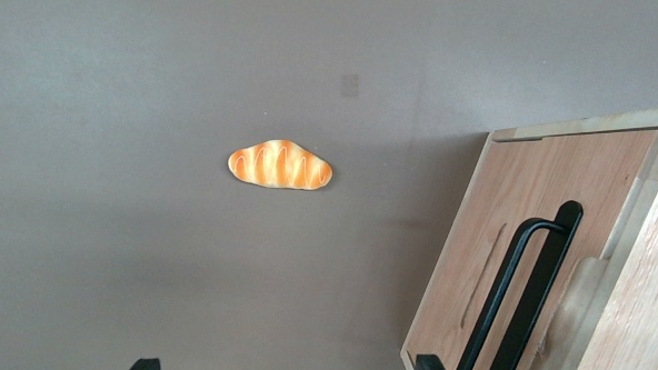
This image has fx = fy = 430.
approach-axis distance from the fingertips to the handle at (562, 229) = 17.0 centimeters
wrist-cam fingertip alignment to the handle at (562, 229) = 20.2 centimeters right, 0.6 centimeters up
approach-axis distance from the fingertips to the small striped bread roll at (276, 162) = 40.2 centimeters
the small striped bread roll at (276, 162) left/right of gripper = left
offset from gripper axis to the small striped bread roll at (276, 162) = 3.9 centimeters left, 4.1 centimeters up
